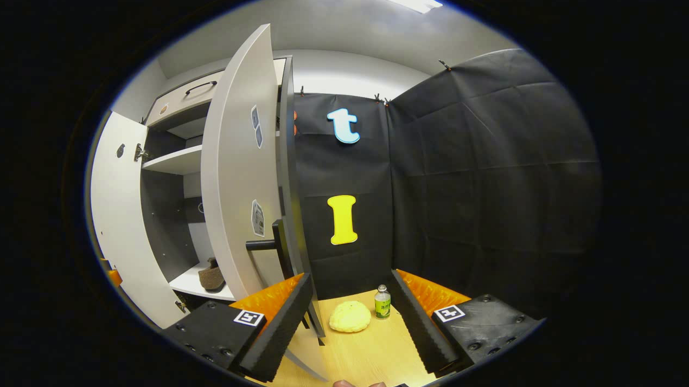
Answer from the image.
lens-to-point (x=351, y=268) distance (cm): 102
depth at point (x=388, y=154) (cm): 114
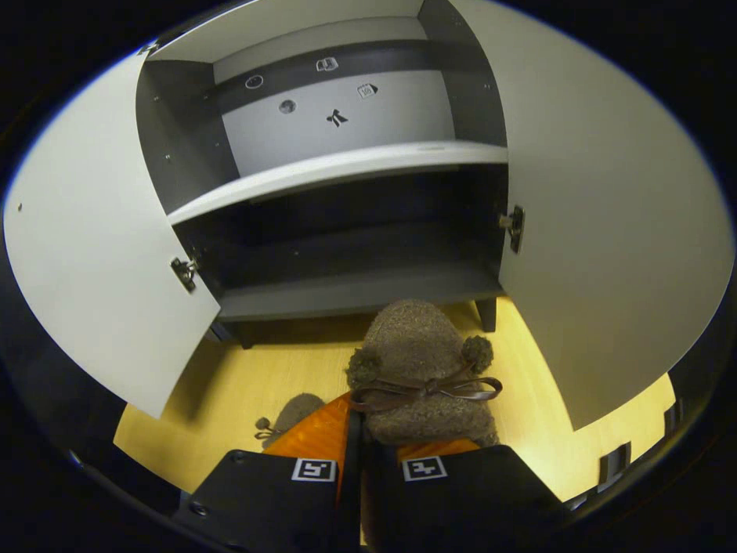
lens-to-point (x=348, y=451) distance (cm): 7
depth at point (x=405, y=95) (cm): 39
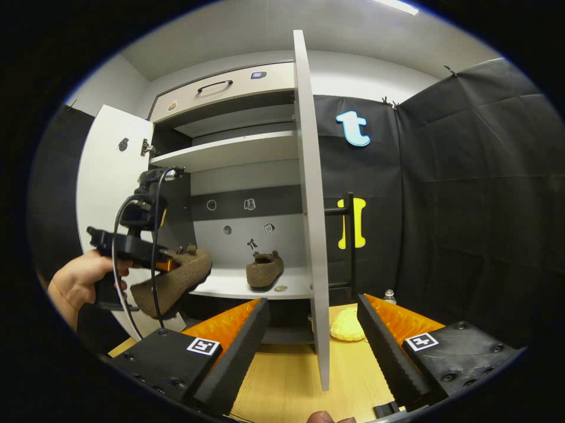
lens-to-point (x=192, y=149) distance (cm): 46
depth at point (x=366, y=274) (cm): 104
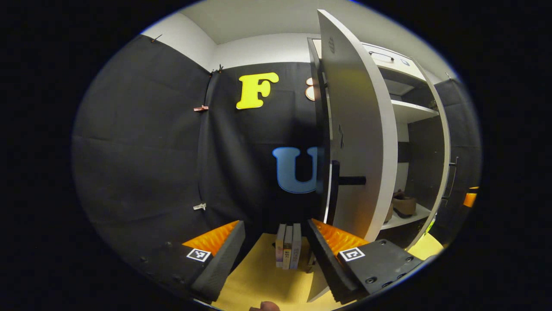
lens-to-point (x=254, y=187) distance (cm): 87
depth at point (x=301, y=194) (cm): 86
